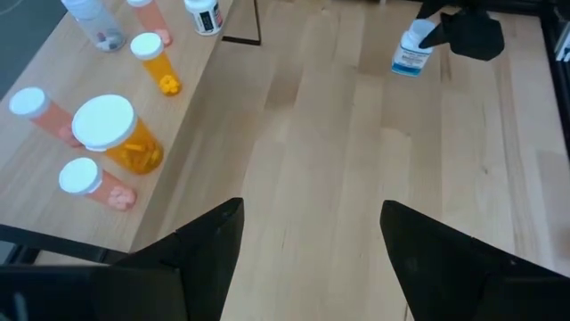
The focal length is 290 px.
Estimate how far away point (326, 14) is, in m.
0.562
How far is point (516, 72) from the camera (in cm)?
49.7
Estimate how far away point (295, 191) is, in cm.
41.8
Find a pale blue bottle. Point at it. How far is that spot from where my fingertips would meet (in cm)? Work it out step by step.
Where the fingertips would meet: at (314, 214), depth: about 11.0 cm
Pale blue bottle: at (412, 54), depth: about 43.6 cm
Ahead = object depth - fingertip depth = 43.6 - 11.0 = 32.6 cm
Right of the fingertips: about 18.1 cm
Down from the fingertips: about -18.4 cm
Distance = sqrt(ahead^2 + right^2 + down^2) = sqrt(32.6^2 + 18.1^2 + (-18.4)^2) = 41.6 cm
